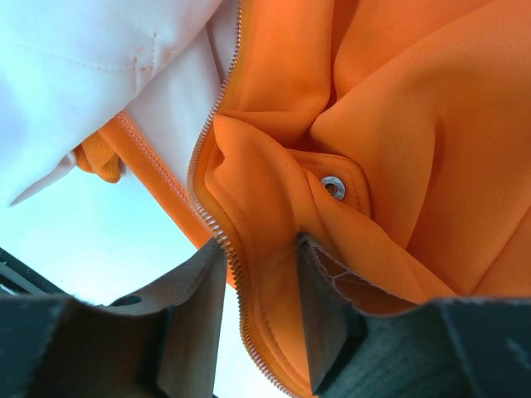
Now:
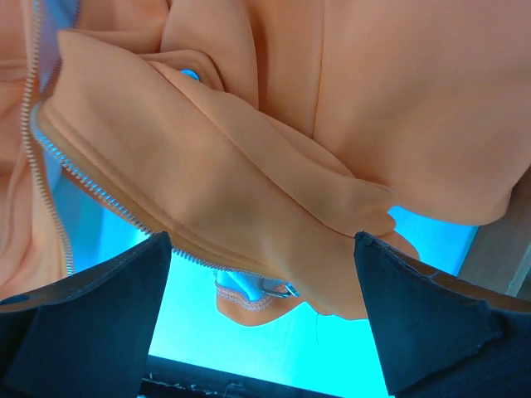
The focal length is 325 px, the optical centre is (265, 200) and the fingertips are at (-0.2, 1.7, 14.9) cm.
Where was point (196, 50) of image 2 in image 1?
[352, 160]
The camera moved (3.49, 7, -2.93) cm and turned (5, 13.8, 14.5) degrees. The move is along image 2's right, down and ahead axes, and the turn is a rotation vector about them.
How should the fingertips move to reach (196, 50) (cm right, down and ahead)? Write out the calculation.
Match in image 1: (352, 160)
Lens distortion: small
Without the rotation = (352, 160) rotated by (-5, -13.8, -14.5) degrees = (263, 179)
Parallax in y = 179 - 50 = 129 px
Pixels from centre = 179 - 200 = -21 px
Depth = (focal length * move down - pixels from centre * move ahead) / parallax = (325 * 7 - (-21) * (-2.93)) / 129 = (2275 - 61.53) / 129 = 2213.47 / 129 = 17.2 cm
Right of the camera = (x - centre x) * depth / focal length = (196 - 265) * 17.2 / 325 = -3.7 cm
Down from the camera = (y - centre y) * depth / focal length = (50 - 200) * 17.2 / 325 = -7.9 cm
Offset = (right, down, depth) - fingertips = (-3.7, -7.9, 17.2) - (-0.2, 1.7, 14.9) = (-3.5, -9.6, 2.3) cm
Between the fingers? no
